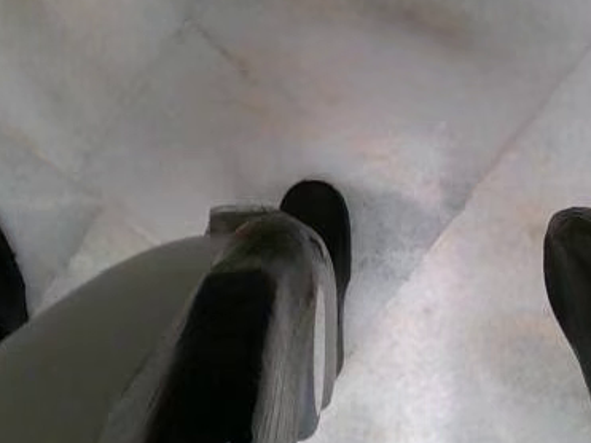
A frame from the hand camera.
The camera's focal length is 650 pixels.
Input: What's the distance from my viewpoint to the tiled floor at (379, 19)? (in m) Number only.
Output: 0.615
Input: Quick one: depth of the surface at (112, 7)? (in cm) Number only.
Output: 63.7
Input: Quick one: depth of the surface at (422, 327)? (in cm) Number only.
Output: 63.0
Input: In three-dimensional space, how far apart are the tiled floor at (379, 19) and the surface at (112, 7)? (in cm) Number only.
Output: 26.1
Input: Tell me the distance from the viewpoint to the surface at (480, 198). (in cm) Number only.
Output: 61.8
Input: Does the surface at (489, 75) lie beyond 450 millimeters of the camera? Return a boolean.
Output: True
